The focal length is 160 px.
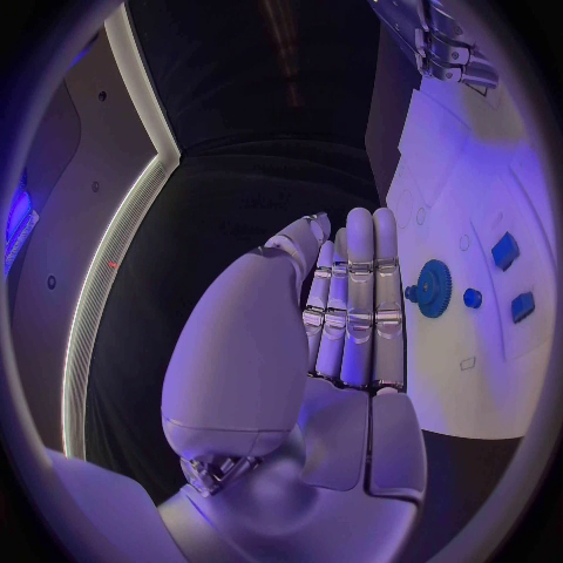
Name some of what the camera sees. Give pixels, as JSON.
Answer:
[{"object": "curved lit strip", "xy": [100, 270]}]

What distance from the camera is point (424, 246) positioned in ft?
0.594

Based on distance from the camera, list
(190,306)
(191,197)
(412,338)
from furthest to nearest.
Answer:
(191,197)
(190,306)
(412,338)

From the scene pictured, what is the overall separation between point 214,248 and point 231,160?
54.9 centimetres

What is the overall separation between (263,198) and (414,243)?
2.244 ft

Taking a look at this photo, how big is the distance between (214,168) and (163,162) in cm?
61.4

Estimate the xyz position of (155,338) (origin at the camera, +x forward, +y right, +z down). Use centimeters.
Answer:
(63.5, -65.1, 23.1)

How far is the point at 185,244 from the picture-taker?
2.478 ft

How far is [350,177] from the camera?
705 millimetres

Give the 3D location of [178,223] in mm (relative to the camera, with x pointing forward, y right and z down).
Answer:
(823, -636, -282)

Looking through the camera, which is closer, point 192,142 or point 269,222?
point 269,222

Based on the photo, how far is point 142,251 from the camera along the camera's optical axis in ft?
2.754

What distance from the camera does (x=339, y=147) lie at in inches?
30.55

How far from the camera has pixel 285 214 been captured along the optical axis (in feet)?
2.287

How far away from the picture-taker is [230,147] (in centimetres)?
95.9

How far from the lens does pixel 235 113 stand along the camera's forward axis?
784mm

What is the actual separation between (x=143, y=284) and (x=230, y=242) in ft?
2.057

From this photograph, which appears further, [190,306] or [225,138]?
[225,138]
